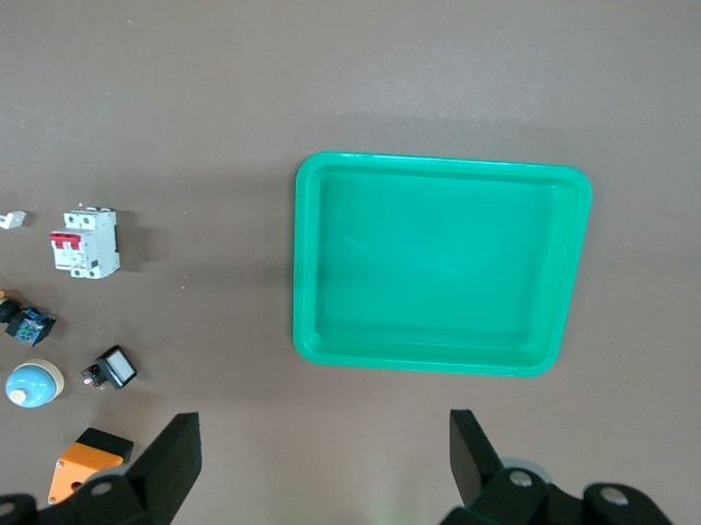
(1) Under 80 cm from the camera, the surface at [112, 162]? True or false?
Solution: True
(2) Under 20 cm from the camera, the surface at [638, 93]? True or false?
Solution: False
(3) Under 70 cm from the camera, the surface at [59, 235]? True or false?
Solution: True
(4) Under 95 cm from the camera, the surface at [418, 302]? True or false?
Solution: True
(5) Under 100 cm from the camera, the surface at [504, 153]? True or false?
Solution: True
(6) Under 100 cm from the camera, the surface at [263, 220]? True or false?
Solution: True
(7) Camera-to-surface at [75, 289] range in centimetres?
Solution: Roughly 54.8 cm
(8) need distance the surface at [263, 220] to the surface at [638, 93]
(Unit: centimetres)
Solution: Roughly 44.6 cm
